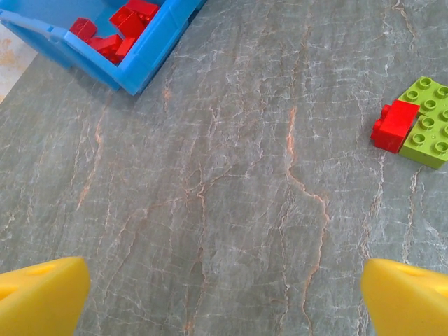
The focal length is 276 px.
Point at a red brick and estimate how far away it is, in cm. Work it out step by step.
Position in the image: (393, 125)
Edges: (381, 148), (404, 101)
Size in the image = √((404 - 381)² + (148 - 101)²) = 52 px
True size ≈ 4.2 cm
Distance = focal length × true size / size in the image = 276 × 4.2 / 52 = 22.3 cm
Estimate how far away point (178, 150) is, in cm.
32.2
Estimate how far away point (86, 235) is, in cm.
32.3
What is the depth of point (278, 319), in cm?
22.5
